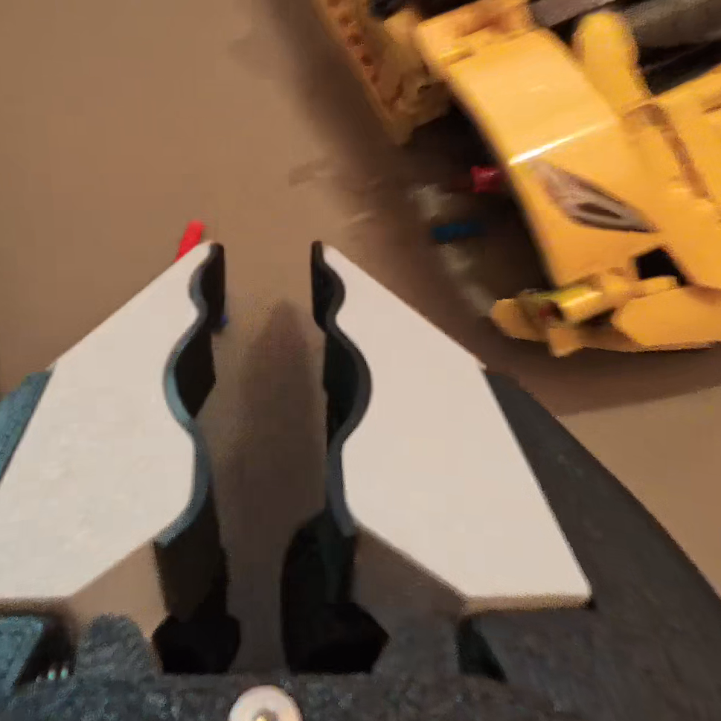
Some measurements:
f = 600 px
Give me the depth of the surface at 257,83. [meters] It's 0.181 m away.
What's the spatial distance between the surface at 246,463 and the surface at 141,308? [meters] 0.067 m or so.
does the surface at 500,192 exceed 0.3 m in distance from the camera No.
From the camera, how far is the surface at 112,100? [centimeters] 17.6 cm, roughly.
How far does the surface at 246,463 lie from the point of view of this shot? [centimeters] 15.9 cm, roughly.
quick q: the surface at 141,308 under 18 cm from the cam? Yes.
